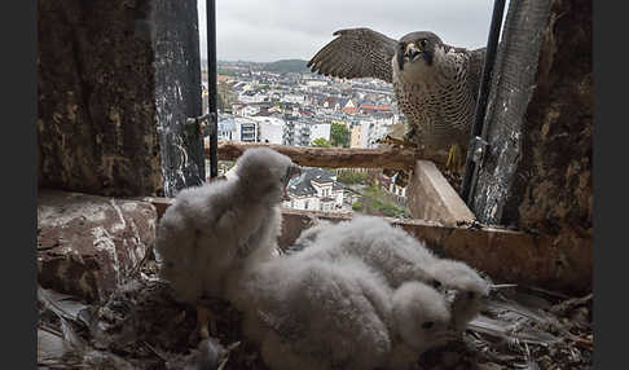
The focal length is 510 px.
Please tell me whether the wooden perch at (335, 155) or the white downy chick at (400, 260) is farther from the camera.
Answer:
The wooden perch
Please identify which of the spot at (115, 114) and the spot at (339, 291) is nearest the camera.
Answer:
The spot at (339, 291)
Between the white downy chick at (400, 260) and the wooden perch at (335, 155), what's the distance, in cm?
Answer:
48.7 centimetres
Tell me how far into the scene the spot at (57, 278) sits, measured from the camera. (Unit: cm)
Answer:
66.4 centimetres
What's the distance to the spot at (215, 227) from the camera position, in cm?
Answer:
62.1 centimetres
How far from the spot at (339, 291) is the spot at (215, 227), in cm?
Answer:
16.9 centimetres
The spot at (57, 278) from the spot at (115, 114), distance, in cm?
Answer:
25.5 centimetres
